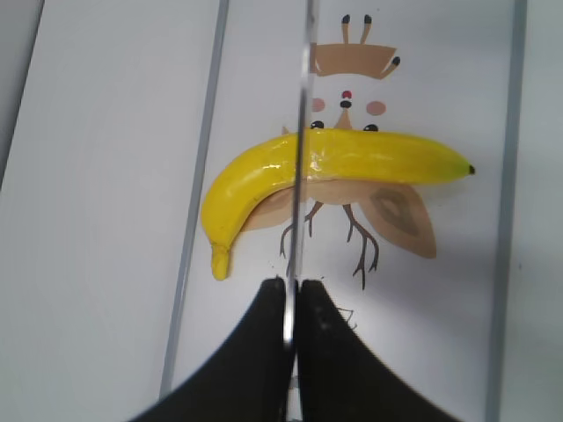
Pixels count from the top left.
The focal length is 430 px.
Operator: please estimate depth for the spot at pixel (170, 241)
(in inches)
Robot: Approximately 13.3 inches
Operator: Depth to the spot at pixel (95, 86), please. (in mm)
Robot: Approximately 372 millimetres
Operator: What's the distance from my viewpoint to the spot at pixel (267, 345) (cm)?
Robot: Approximately 8.3 centimetres
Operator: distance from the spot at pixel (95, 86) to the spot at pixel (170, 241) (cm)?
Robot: Approximately 15.2 centimetres
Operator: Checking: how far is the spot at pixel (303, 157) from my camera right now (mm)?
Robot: Approximately 282 millimetres
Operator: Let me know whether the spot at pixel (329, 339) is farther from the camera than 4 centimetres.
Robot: Yes
